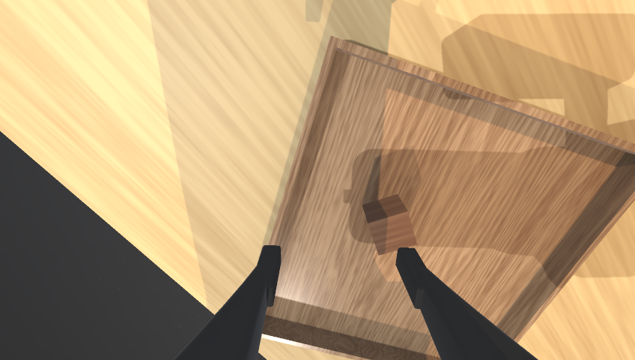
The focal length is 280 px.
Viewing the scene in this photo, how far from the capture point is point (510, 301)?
0.178 m

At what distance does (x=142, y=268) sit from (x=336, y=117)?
4.775 feet

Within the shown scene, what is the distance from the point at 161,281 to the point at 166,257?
1354 millimetres

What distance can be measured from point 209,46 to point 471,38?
0.395ft

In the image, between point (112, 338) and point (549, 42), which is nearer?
point (549, 42)

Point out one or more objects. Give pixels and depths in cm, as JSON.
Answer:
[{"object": "tray", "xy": [460, 194], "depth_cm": 15.1}, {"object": "block", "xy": [389, 224], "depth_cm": 13.6}]

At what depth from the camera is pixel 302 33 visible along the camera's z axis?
12.6cm

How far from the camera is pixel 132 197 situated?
0.158 meters

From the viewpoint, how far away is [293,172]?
0.436 feet

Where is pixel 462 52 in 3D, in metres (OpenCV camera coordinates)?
(0.067, -0.059, 0.128)

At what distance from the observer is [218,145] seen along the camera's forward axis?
146 millimetres

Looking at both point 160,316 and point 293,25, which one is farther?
point 160,316

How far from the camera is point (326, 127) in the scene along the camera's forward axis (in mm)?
139

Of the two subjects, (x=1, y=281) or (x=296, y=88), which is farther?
(x=1, y=281)

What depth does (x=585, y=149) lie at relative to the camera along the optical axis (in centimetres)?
14.1

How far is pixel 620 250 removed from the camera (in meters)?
0.166

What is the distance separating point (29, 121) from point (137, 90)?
0.203ft

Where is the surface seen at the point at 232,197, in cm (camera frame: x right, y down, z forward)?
(-4.8, 1.0, 15.7)
